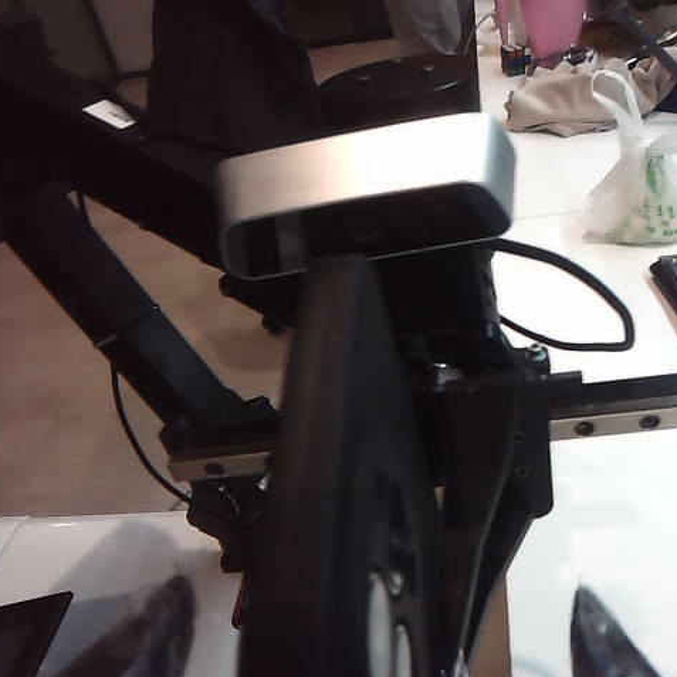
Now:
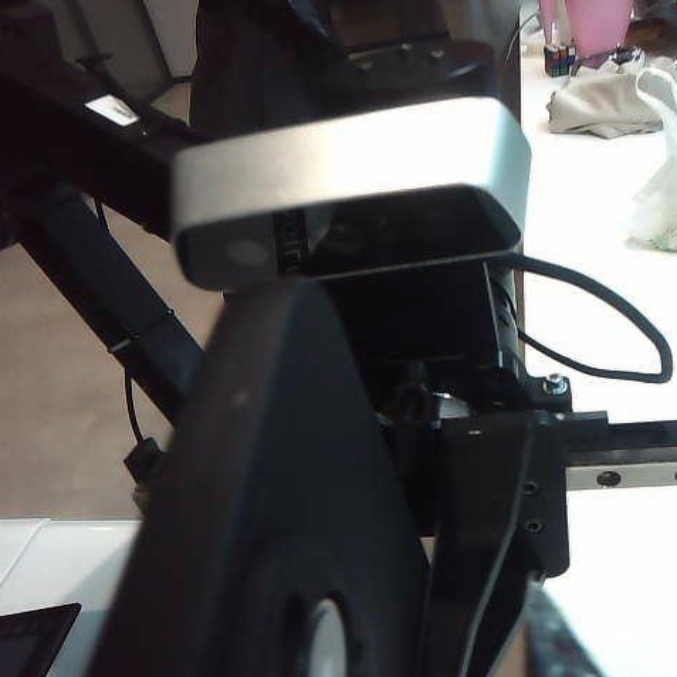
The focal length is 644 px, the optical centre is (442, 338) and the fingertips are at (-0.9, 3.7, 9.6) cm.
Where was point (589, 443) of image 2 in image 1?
[567, 399]
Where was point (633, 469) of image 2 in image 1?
[604, 419]
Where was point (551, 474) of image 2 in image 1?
[537, 426]
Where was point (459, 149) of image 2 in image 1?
[459, 154]
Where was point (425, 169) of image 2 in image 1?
[432, 170]
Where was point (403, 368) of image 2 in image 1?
[408, 342]
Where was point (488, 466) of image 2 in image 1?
[485, 418]
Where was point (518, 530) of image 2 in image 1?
[511, 473]
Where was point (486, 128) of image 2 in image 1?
[480, 137]
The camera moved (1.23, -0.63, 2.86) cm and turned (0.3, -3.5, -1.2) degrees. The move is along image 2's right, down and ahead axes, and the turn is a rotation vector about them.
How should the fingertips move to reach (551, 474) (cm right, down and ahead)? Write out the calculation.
Same point in image 1: (537, 426)
Lens distortion: small
Without the rotation = (537, 426) rotated by (-0.3, 3.5, 1.2) degrees = (576, 433)
Shift in y = 433 - 474 = -41 px
Pixels from centre = 433 - 338 = 95 px
Depth = (focal length × move down - pixels from centre × move ahead) / shift = (644 × (-0.63) - 95 × 2.86) / (-41) = (-405.72 - 271.7) / (-41) = -677.42 / (-41) = 16.5 cm
Right of the camera = (x - centre x) × depth / focal length = (551 - 442) × 16.5 / 644 = 2.8 cm
Down from the camera = (y - centre y) × depth / focal length = (474 - 338) × 16.5 / 644 = 3.5 cm
From the fingertips = (right, down, depth) - fingertips = (2.8, 3.5, 16.5) - (-0.9, 3.7, 9.6) = (3.7, -0.2, 6.9) cm
If I closed now, would that point be between the fingertips? no
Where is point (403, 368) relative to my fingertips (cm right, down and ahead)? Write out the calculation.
Same point in image 1: (408, 342)
Lens distortion: small
Without the rotation = (408, 342) rotated by (-0.3, 3.5, 1.2) degrees = (447, 345)
Shift in x = 447 - 403 = 44 px
Pixels from centre = 447 - 442 = 5 px
Depth = (focal length × move right - pixels from centre × move ahead) / shift = (644 × 1.23 - 5 × 2.86) / 44 = (792.12 - 14.3) / 44 = 777.82 / 44 = 17.7 cm
Right of the camera = (x - centre x) × depth / focal length = (403 - 442) × 17.7 / 644 = -1.1 cm
Down from the camera = (y - centre y) × depth / focal length = (368 - 338) × 17.7 / 644 = 0.8 cm
From the fingertips = (right, down, depth) - fingertips = (-1.1, 0.8, 17.7) - (-0.9, 3.7, 9.6) = (-0.2, -2.9, 8.1) cm
If I closed now, would that point be between the fingertips? no
